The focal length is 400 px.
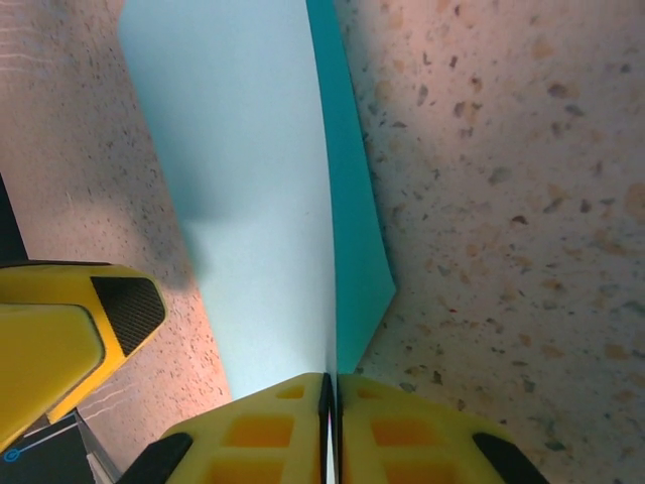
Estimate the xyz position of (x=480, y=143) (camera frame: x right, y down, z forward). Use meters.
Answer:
(0.027, -0.018, 0.068)

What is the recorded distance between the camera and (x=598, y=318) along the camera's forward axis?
62mm

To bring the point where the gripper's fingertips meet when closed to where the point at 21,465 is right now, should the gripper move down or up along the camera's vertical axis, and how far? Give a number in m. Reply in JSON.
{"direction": "down", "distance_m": 0.291}

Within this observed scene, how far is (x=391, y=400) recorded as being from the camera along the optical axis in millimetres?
74

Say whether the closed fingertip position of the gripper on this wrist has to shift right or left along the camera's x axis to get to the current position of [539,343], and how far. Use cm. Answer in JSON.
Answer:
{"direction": "right", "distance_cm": 3.7}

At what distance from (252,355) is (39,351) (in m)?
0.07

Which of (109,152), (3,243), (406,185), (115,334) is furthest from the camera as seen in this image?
(3,243)

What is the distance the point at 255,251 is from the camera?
0.12m

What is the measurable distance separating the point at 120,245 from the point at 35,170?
20.0cm

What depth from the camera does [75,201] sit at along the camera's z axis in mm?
277

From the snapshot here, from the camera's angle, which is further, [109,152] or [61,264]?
[109,152]

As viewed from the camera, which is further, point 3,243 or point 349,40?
point 3,243

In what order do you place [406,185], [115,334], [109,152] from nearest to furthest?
[406,185]
[115,334]
[109,152]

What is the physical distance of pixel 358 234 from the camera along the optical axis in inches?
3.44

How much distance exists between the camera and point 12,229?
0.55 m

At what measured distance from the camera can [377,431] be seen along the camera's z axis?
2.67 inches

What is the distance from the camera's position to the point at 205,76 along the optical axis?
120 millimetres

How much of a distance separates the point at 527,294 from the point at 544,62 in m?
0.04

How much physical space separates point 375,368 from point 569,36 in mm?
79

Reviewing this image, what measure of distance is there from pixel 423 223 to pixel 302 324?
5.1cm

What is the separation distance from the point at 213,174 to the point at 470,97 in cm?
8.9

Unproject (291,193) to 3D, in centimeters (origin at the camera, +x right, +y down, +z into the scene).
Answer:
(-0.8, -1.4, 10.4)

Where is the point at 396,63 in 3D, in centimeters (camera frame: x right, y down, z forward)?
(1.4, -3.5, 7.5)

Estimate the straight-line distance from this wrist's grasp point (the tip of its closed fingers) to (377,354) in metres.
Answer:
0.01

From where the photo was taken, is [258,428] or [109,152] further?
[109,152]

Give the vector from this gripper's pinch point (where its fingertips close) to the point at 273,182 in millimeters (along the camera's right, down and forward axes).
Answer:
(-15, -52, 15)

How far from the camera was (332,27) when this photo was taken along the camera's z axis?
8.2 centimetres
